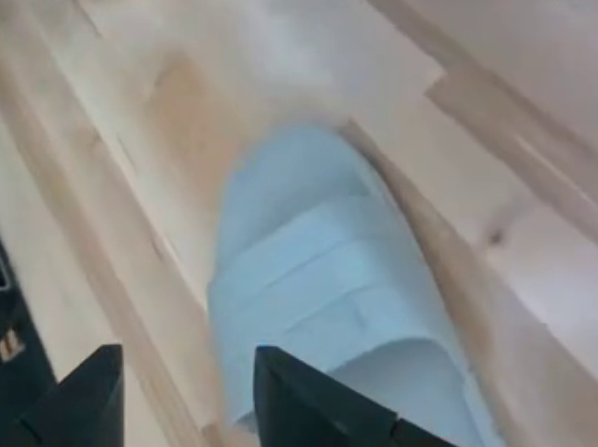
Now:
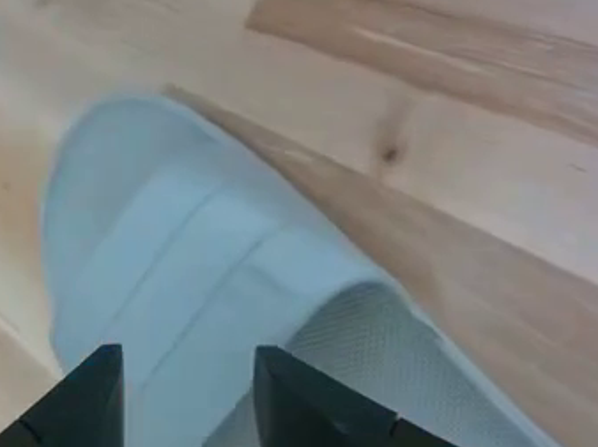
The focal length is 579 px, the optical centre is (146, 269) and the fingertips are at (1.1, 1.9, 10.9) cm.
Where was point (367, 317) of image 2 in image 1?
[417, 360]
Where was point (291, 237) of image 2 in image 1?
[388, 292]
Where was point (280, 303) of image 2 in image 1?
[360, 334]
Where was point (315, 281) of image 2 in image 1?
[390, 328]
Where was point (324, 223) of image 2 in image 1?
[424, 278]
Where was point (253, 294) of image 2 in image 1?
[347, 315]
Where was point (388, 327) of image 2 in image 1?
[431, 371]
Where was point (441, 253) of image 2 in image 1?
[501, 322]
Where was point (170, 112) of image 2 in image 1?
[341, 154]
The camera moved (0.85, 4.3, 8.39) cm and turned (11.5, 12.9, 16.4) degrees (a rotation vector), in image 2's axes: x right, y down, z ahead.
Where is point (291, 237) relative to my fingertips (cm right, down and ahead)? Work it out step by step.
Same point in image 1: (388, 292)
Lens distortion: small
Without the rotation = (388, 292) rotated by (-11.5, -12.9, -16.4) degrees = (263, 356)
Parallax in y = 356 - 237 = 119 px
Pixels from centre = 356 - 269 = 87 px
Depth = (focal length * move down - pixels from centre * move ahead) / parallax = (579 * 4.3 - 87 * 8.39) / 119 = (2489.7 - 729.93) / 119 = 1759.77 / 119 = 14.8 cm
Right of the camera = (x - centre x) * depth / focal length = (291 - 146) * 14.8 / 579 = 3.7 cm
Down from the camera = (y - centre y) * depth / focal length = (237 - 269) * 14.8 / 579 = -0.8 cm
From the fingertips = (right, down, depth) - fingertips = (3.7, -0.8, 14.8) - (1.1, 1.9, 10.9) = (2.6, -2.7, 3.9) cm
Is that point where the fingertips would close? no
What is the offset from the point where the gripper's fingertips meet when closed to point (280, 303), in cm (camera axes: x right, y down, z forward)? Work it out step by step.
Same point in image 1: (360, 334)
Lens distortion: small
Without the rotation = (360, 334) rotated by (-11.5, -12.9, -16.4) degrees = (252, 403)
Parallax in y = 403 - 303 = 100 px
Pixels from centre = 403 - 269 = 134 px
Depth = (focal length * move down - pixels from centre * move ahead) / parallax = (579 * 4.3 - 134 * 8.39) / 100 = (2489.7 - 1124.26) / 100 = 1365.44 / 100 = 13.7 cm
Right of the camera = (x - centre x) * depth / focal length = (280 - 146) * 13.7 / 579 = 3.2 cm
Down from the camera = (y - centre y) * depth / focal length = (303 - 269) * 13.7 / 579 = 0.8 cm
From the fingertips = (right, down, depth) - fingertips = (3.2, 0.8, 13.7) - (1.1, 1.9, 10.9) = (2.1, -1.1, 2.8) cm
Is that point where the fingertips would close? no
